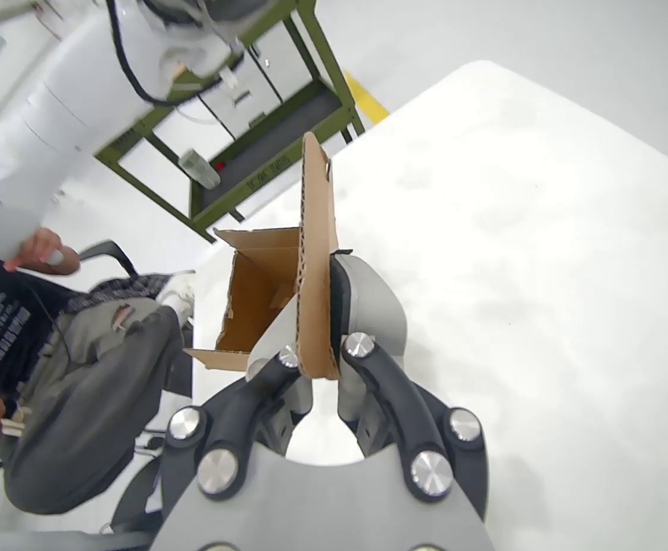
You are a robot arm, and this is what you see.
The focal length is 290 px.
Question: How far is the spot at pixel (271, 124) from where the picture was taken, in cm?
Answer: 94.3 centimetres.

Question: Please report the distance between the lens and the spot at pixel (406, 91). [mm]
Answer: 1207 millimetres.

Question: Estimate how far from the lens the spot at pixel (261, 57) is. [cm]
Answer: 110.8 centimetres.

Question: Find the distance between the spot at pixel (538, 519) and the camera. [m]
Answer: 0.171 metres.

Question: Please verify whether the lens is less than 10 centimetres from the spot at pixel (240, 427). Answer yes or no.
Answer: Yes.

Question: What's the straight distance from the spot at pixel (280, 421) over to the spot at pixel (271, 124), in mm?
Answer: 1042 millimetres.

